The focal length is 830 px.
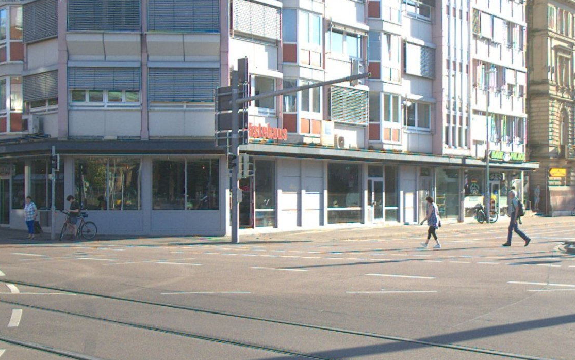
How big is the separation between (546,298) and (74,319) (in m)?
6.99

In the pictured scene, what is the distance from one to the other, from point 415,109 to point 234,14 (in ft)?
49.6

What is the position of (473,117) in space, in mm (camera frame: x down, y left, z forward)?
(-3617, -11364, 50790)

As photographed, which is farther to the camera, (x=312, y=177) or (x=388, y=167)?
(x=388, y=167)

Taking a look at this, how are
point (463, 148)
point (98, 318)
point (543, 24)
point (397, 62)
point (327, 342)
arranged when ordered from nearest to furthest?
point (327, 342)
point (98, 318)
point (397, 62)
point (463, 148)
point (543, 24)

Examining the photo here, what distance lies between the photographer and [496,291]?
533 inches

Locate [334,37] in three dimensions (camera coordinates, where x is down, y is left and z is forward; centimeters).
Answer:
(-718, -248, 4433)

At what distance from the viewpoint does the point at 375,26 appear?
4313cm

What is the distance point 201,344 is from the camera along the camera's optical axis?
29.9 feet

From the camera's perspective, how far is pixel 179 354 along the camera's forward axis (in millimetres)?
8480

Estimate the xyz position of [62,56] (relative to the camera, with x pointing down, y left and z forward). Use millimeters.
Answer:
(-4806, 9154, 34167)

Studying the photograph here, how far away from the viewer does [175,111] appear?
113ft

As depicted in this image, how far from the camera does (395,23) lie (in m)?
44.2

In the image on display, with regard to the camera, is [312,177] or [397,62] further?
[397,62]

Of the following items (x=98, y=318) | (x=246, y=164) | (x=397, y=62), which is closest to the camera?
(x=98, y=318)

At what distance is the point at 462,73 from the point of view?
49.5 meters

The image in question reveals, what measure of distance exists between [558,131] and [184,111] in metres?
37.7

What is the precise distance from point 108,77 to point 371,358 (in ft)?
91.7

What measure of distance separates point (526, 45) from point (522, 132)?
25.7 ft

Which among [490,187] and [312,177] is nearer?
[312,177]

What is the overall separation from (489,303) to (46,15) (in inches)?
1118

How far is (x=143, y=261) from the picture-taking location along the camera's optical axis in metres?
21.1

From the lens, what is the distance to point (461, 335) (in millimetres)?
9582
